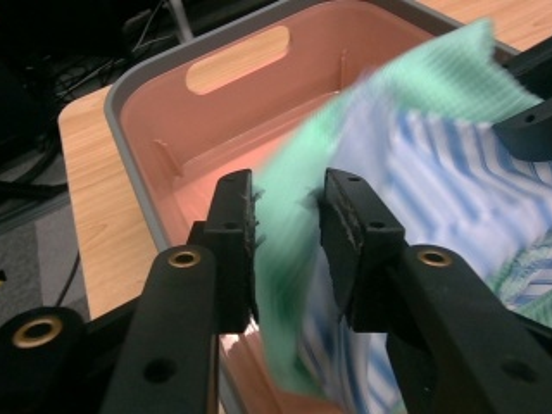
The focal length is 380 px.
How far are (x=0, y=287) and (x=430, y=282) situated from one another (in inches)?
54.70

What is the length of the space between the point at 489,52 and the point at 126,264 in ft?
0.787

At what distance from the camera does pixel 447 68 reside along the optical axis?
0.140 m

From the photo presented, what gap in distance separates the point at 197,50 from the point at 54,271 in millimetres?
1117

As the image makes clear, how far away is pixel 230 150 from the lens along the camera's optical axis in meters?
0.298

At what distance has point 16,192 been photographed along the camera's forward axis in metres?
1.194

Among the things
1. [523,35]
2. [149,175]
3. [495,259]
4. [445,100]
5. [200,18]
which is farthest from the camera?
[200,18]

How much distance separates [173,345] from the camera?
52 mm

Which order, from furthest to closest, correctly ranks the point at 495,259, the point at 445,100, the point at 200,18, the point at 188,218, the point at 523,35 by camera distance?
the point at 200,18 > the point at 523,35 > the point at 188,218 > the point at 445,100 > the point at 495,259

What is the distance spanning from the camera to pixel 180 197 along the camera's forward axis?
280mm

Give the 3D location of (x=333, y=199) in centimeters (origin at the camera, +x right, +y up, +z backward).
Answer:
(1.5, 0.2, -9.9)

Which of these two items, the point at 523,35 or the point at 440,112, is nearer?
the point at 440,112

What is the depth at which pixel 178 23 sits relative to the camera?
1.545 metres

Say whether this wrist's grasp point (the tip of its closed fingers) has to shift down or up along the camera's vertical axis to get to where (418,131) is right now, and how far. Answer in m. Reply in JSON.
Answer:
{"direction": "up", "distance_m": 0.030}

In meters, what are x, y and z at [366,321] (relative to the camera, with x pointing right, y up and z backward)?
(0.020, -0.025, -0.084)

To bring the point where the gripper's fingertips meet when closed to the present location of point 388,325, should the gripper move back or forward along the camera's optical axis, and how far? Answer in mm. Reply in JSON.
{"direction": "back", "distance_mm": 32}

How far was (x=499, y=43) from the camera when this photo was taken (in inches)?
7.65

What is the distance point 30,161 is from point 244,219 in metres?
1.590

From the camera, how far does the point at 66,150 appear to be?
0.341 metres

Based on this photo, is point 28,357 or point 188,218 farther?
point 188,218

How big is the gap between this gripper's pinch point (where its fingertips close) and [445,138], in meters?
0.069

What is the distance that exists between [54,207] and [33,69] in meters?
0.653

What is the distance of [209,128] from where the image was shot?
0.287 metres

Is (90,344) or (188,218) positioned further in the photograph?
(188,218)

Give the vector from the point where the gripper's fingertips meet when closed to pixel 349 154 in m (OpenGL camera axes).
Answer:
(0.016, 0.018, -0.003)

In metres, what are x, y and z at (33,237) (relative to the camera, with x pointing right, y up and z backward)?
(-0.808, -0.101, -1.212)

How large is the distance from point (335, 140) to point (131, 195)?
229mm
